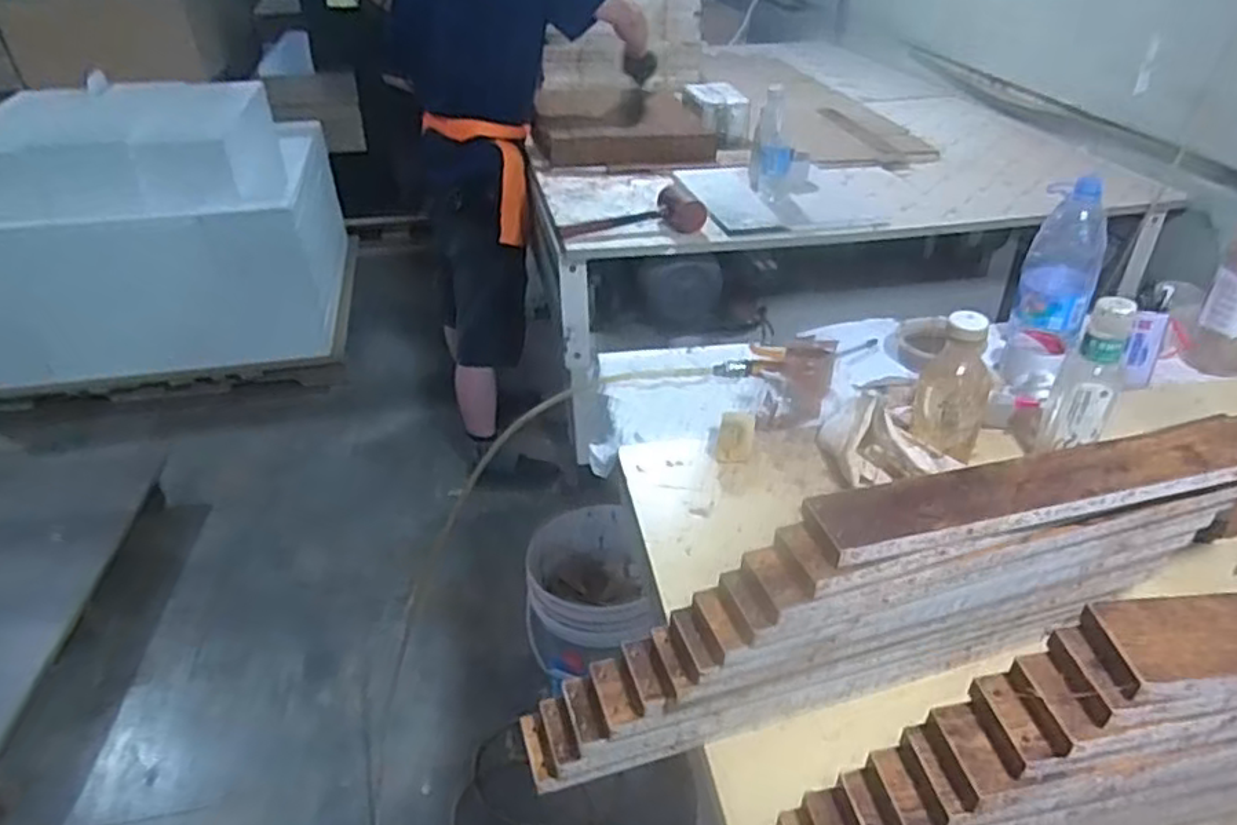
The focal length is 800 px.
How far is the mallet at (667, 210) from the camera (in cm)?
150.1
